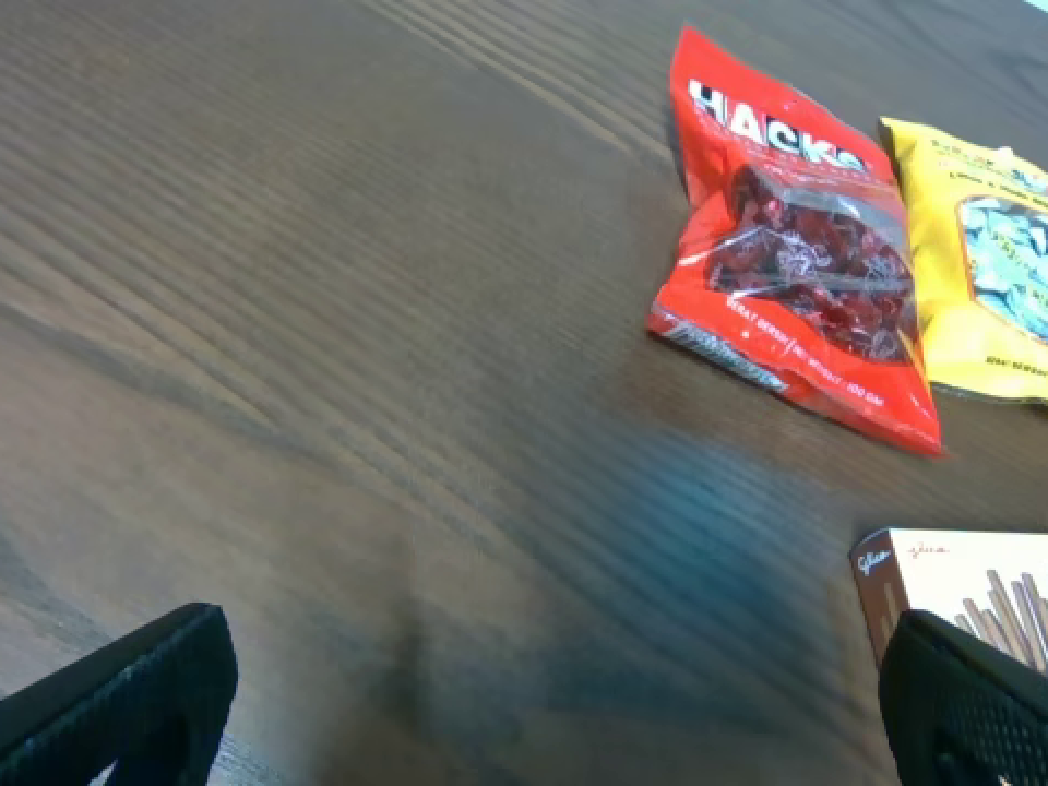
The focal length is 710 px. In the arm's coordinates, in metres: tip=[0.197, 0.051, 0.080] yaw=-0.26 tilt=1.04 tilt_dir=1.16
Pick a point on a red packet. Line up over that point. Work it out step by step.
Red packet: at (782, 298)
Where the gripper would land: (455, 729)
Gap right in the picture ~ 0.091 m
Gap up in the picture ~ 0.125 m
Picture right, in the arm's axes = (cos(yaw), sin(yaw)) = (cos(-0.26), sin(-0.26)) = (0.966, -0.257)
Picture up, in the arm's axes = (-sin(yaw), cos(yaw)) = (0.257, 0.966)
Move = gap right * picture right + gap up * picture up = 0.091 * (0.966, -0.257) + 0.125 * (0.257, 0.966) = (0.120, 0.097) m
Target = tip + move = (0.197, 0.051) + (0.120, 0.097) = (0.317, 0.148) m
Length of the move = sqrt(0.120**2 + 0.097**2) = 0.154 m
Lined up already (within 0.02 m)? 0.154 >= 0.02, so no
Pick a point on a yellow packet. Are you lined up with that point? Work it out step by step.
Yellow packet: at (1020, 298)
Where the gripper would land: (455, 729)
Gap right in the picture ~ 0.200 m
Gap up in the picture ~ 0.151 m
Picture right, in the arm's axes = (cos(yaw), sin(yaw)) = (cos(-0.26), sin(-0.26)) = (0.966, -0.257)
Picture up, in the arm's axes = (-sin(yaw), cos(yaw)) = (0.257, 0.966)
Move = gap right * picture right + gap up * picture up = 0.200 * (0.966, -0.257) + 0.151 * (0.257, 0.966) = (0.232, 0.094) m
Target = tip + move = (0.197, 0.051) + (0.232, 0.094) = (0.429, 0.145) m
Length of the move = sqrt(0.232**2 + 0.094**2) = 0.250 m
Lined up (within 0.02 m)? 0.250 >= 0.02, so no
